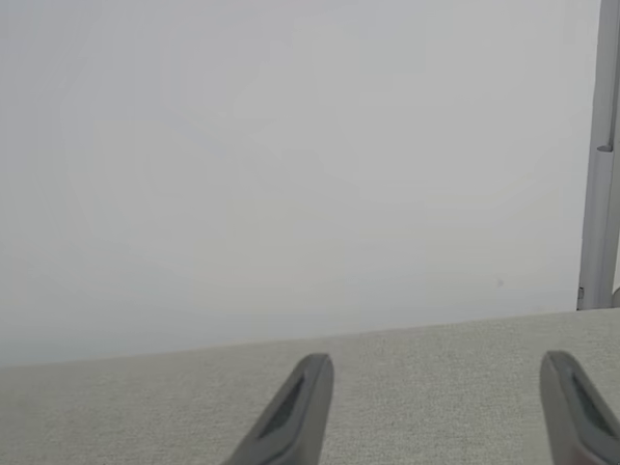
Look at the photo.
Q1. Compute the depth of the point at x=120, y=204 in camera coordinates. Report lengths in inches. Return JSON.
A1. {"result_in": 24.1}

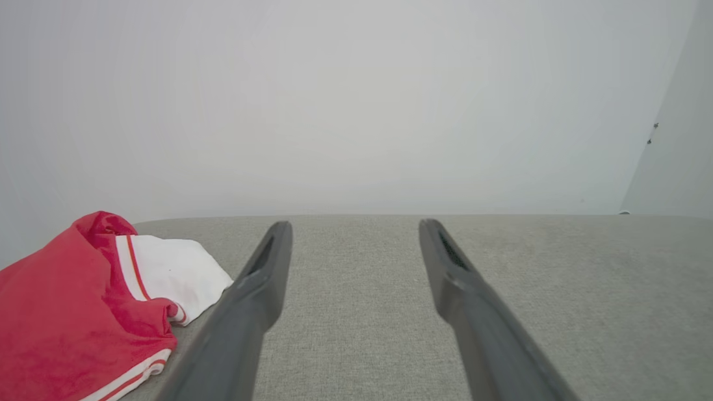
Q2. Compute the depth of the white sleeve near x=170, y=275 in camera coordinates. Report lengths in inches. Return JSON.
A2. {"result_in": 12.4}

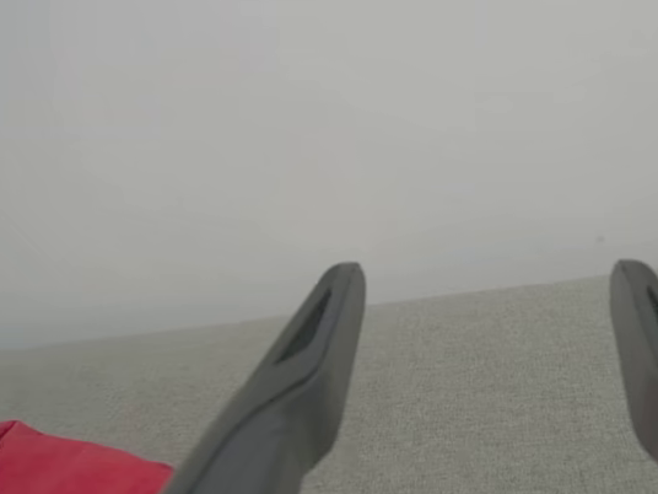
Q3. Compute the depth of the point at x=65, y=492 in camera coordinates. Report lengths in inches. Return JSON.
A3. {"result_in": 14.2}

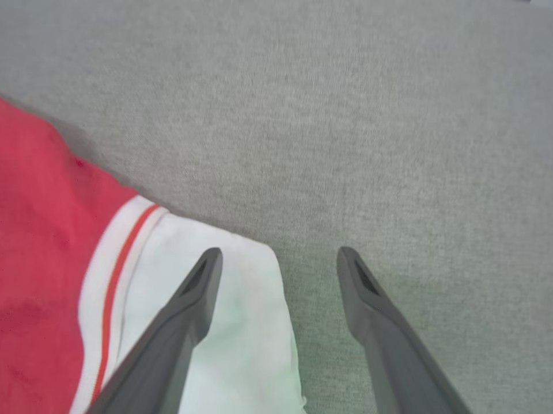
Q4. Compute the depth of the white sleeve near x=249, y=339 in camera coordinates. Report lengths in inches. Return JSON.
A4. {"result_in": 5.1}

